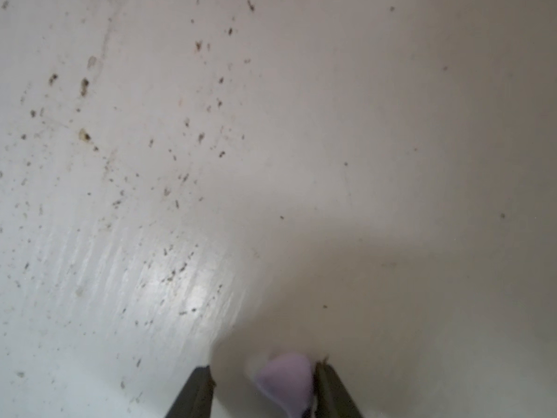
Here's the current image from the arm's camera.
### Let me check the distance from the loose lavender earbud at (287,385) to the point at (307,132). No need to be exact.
7 cm

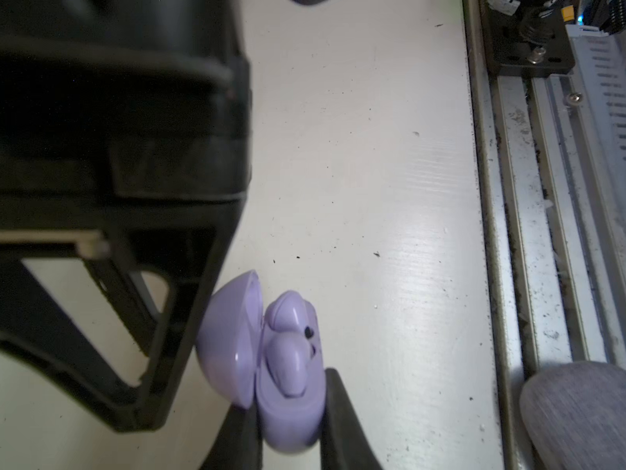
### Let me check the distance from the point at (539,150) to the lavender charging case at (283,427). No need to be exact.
29 cm

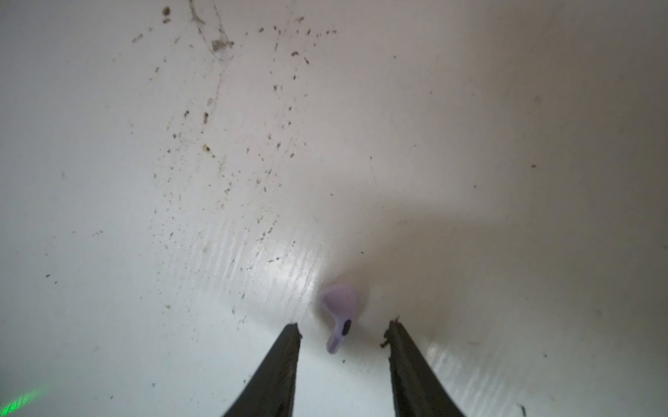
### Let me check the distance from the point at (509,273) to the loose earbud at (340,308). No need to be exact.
7 cm

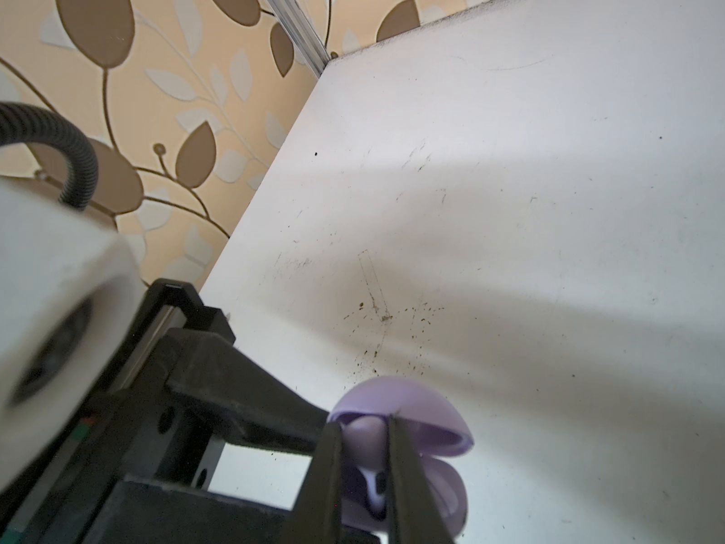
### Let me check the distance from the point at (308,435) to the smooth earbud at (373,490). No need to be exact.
3 cm

